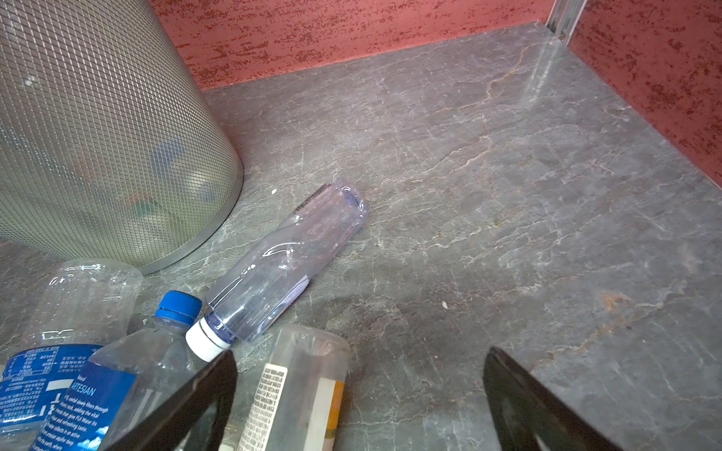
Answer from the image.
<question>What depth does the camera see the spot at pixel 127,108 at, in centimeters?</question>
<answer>20.0 cm.</answer>
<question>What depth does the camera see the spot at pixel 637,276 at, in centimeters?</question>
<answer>20.9 cm.</answer>
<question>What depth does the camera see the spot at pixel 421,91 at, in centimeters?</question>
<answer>38.7 cm.</answer>
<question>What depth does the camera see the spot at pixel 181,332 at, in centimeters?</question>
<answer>20.9 cm.</answer>
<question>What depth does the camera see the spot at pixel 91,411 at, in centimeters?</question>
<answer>15.7 cm.</answer>
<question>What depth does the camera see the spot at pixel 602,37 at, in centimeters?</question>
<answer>40.4 cm.</answer>
